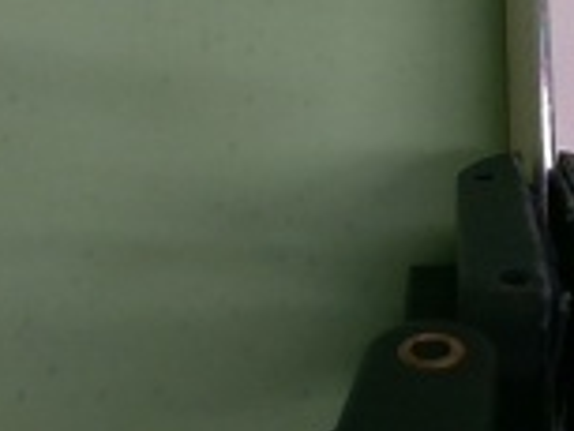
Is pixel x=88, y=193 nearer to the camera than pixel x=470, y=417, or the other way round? Pixel x=470, y=417, I think.
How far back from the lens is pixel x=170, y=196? Around 10.4 centimetres.
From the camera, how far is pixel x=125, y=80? It's about 10.6 centimetres away.
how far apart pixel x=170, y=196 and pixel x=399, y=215 ~3.0 centimetres
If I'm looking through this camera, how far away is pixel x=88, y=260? It's 9.9 centimetres away.
